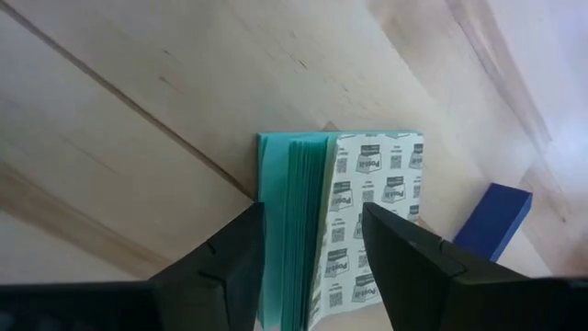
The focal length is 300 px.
Prompt: Which is closer: point (x=190, y=56), the blue block at pixel (x=496, y=221)?
Response: Point (x=190, y=56)

Prompt: Which is closer: point (x=445, y=214), point (x=233, y=133)?
Response: Point (x=233, y=133)

Prompt: Which is closer: point (x=375, y=316), point (x=321, y=122)?
Response: Point (x=321, y=122)

Prompt: Which is closer: point (x=235, y=206), point (x=449, y=76)?
Response: Point (x=235, y=206)

